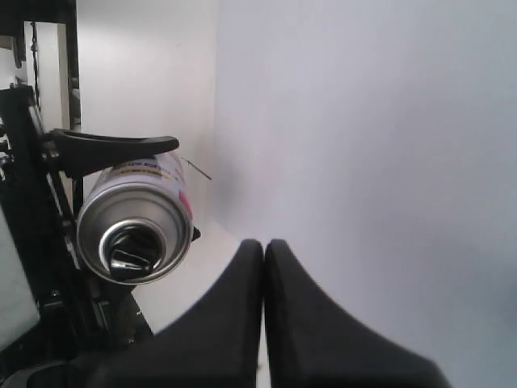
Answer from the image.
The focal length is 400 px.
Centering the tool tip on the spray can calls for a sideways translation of 6.2 centimeters to the left.
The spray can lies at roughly 20.1 centimeters from the camera.
